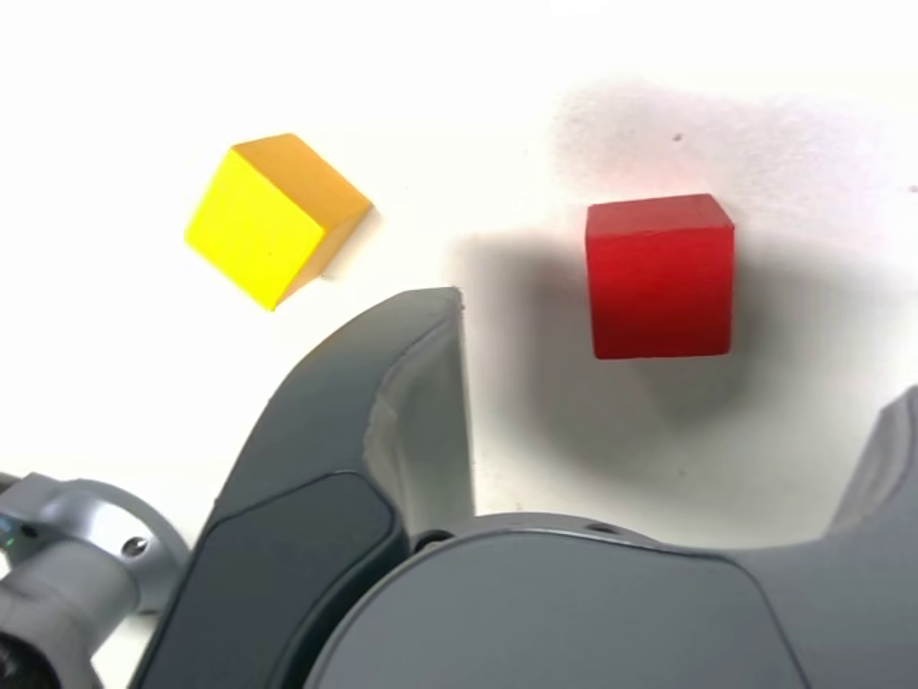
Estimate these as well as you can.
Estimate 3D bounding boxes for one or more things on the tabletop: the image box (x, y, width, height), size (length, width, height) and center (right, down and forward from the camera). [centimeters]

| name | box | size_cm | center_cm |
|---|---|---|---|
| red cube | [587, 194, 147, 165] | [4.1, 3.9, 4.0] | [6.2, -2.4, 17.9] |
| yellow cube | [186, 133, 186, 177] | [4.2, 4.1, 4.1] | [-6.1, -4.5, 20.0] |

